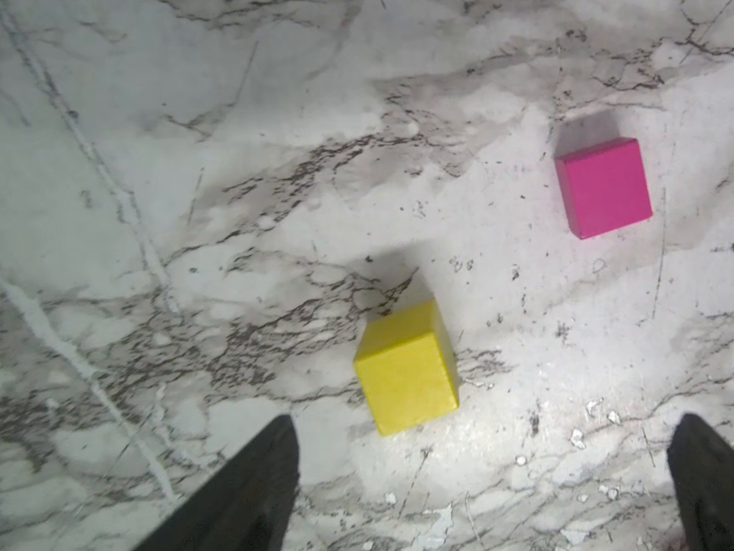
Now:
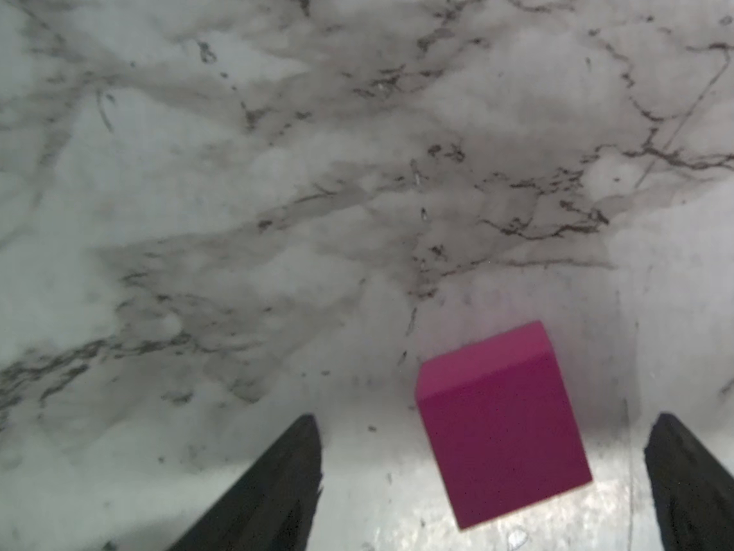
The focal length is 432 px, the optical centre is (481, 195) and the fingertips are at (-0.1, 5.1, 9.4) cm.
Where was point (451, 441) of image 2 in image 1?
[577, 190]
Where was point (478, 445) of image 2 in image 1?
[594, 192]
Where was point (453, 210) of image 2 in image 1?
[578, 70]
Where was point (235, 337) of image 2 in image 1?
[449, 138]
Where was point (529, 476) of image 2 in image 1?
[618, 214]
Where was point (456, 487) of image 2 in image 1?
[581, 214]
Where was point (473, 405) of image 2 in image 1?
[592, 170]
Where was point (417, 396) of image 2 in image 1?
[554, 172]
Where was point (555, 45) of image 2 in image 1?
out of view
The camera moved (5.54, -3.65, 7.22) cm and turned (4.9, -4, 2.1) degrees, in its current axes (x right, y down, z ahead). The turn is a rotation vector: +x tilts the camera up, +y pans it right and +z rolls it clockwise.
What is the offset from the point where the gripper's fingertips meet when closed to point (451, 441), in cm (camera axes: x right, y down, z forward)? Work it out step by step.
In image 1: (577, 190)
Lens distortion: small
Corrected for the turn = (577, 190) rotated by (-4.9, 4, -2.1) degrees = (610, 223)
Shift in y = 223 - 441 = -218 px
Pixels from centre = 223 - 195 = 28 px
Depth = (focal length * move down - pixels from centre * move ahead) / shift = (432 * (-3.65) - 28 * 7.22) / (-218) = (-1576.8 - 202.16) / (-218) = -1778.96 / (-218) = 8.2 cm
Right of the camera ≈ -0.6 cm
Down from the camera ≈ 4.3 cm
From the fingertips = (right, down, depth) - fingertips = (-0.6, 4.3, 8.2) - (-0.1, 5.1, 9.4) = (-0.5, -0.8, -1.2) cm
Is that point where the fingertips would close? maybe
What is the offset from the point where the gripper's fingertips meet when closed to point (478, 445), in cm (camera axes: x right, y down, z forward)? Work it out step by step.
In image 1: (594, 192)
Lens distortion: small
Corrected for the turn = (594, 192) rotated by (-4.9, 4, -2.1) degrees = (628, 225)
Shift in y = 225 - 445 = -220 px
Pixels from centre = 225 - 195 = 30 px
Depth = (focal length * move down - pixels from centre * move ahead) / shift = (432 * (-3.65) - 30 * 7.22) / (-220) = (-1576.8 - 216.6) / (-220) = -1793.4 / (-220) = 8.2 cm
Right of the camera ≈ -0.1 cm
Down from the camera ≈ 4.4 cm
From the fingertips = (right, down, depth) - fingertips = (-0.1, 4.4, 8.2) - (-0.1, 5.1, 9.4) = (0.0, -0.7, -1.2) cm
Is that point where the fingertips would close? maybe
